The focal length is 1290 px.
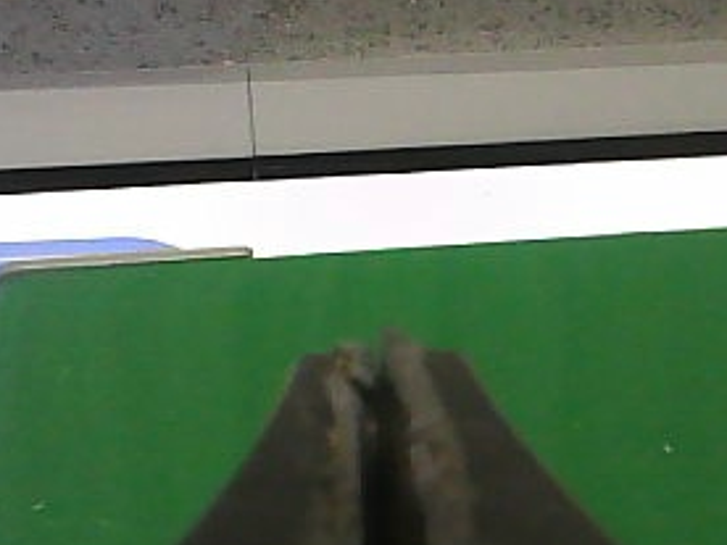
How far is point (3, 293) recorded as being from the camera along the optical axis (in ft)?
1.22

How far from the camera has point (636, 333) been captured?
340mm

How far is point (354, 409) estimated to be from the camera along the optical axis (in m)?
0.10

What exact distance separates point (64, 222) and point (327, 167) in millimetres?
120

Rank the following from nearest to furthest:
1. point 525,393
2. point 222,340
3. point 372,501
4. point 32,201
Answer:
point 372,501
point 525,393
point 222,340
point 32,201

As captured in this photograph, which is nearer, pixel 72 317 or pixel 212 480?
pixel 212 480

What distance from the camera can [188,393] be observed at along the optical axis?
1.078 ft

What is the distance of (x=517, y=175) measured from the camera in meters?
0.56

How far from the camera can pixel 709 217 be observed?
0.52 metres

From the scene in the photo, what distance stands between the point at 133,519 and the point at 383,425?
0.641 ft

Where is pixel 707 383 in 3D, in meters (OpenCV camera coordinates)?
(0.084, 0.027, 0.321)

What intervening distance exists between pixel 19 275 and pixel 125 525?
0.375ft

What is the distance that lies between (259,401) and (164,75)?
0.27 m

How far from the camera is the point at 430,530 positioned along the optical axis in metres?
0.09

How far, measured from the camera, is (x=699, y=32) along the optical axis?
551 mm

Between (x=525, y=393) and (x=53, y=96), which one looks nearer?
(x=525, y=393)

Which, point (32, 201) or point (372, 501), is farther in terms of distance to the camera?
point (32, 201)

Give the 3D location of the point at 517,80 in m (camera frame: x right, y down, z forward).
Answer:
(0.069, -0.085, 0.569)

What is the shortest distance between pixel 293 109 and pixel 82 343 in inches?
9.69

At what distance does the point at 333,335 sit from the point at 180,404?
0.149ft

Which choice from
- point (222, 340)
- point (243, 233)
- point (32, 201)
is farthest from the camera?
point (32, 201)

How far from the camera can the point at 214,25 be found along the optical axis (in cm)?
54.1

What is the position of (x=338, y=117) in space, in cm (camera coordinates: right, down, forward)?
(-1.1, -7.0, 57.6)
